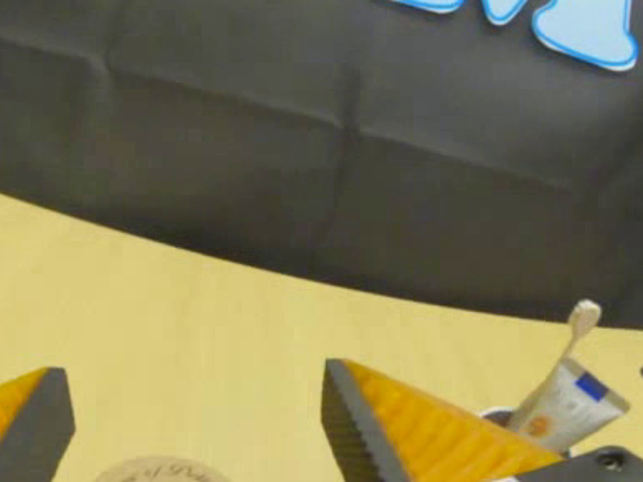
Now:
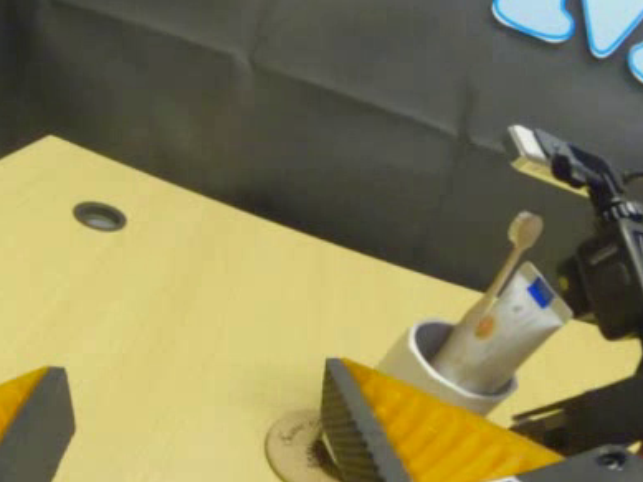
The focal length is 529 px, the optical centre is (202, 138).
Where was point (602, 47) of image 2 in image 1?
[500, 13]
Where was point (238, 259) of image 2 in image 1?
[91, 283]
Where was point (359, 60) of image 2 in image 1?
[224, 52]
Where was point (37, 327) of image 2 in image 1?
out of view
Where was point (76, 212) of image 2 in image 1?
out of view
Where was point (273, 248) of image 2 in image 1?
[136, 267]
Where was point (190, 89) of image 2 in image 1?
[49, 100]
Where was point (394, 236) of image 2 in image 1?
[287, 241]
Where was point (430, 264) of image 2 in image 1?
[323, 271]
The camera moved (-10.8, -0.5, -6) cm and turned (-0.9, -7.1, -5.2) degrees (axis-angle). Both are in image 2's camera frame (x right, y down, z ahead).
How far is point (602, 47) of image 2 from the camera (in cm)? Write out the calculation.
Match in image 1: (500, 13)
Lens distortion: too large to triangulate
Depth by eye ~ 65.9 cm
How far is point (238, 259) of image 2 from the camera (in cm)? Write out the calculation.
Match in image 1: (91, 283)
Lens distortion: too large to triangulate
Depth by eye ~ 60.8 cm
